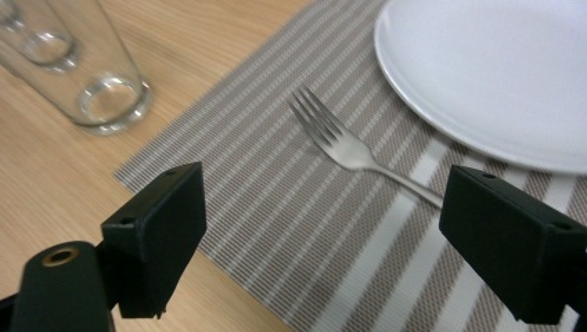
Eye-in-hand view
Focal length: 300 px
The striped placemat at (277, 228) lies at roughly 6.6 inches from the camera.
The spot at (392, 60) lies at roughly 8.2 inches from the camera.
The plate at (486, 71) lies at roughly 8.6 inches from the camera.
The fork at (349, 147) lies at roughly 7.5 inches from the camera.
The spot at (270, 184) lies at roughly 7.2 inches from the camera.
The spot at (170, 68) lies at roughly 9.4 inches from the camera.
